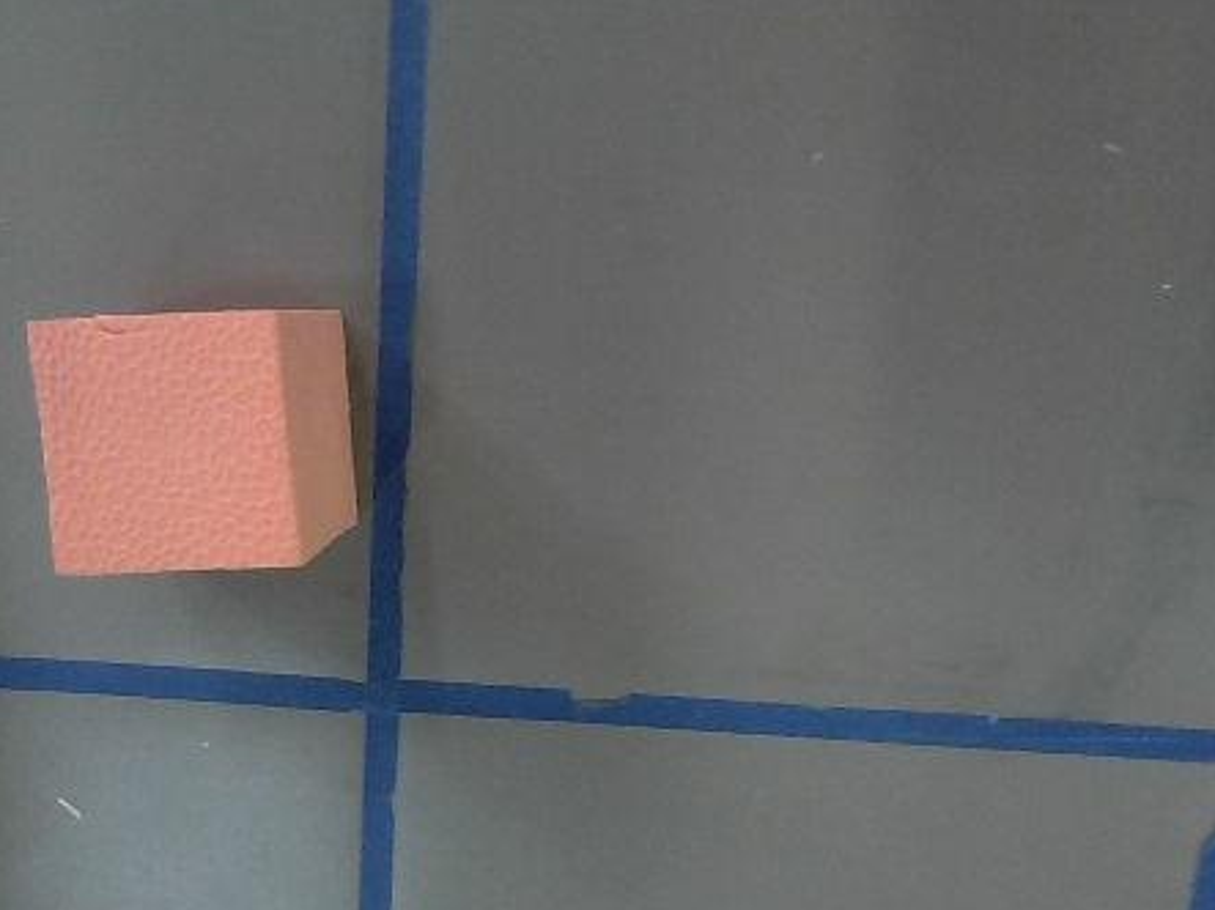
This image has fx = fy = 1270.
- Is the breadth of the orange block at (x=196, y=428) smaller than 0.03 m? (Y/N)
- N
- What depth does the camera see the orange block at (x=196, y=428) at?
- About 0.291 m
